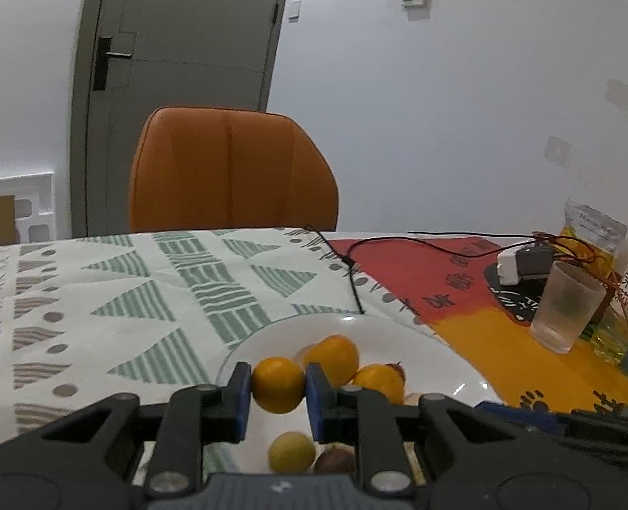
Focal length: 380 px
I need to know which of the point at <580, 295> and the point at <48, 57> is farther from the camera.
The point at <48, 57> is further away.
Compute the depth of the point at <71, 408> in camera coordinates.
Around 0.198 m.
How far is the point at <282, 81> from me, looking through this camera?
That's 1.581 m.
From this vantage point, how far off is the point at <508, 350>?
0.400 m, roughly.
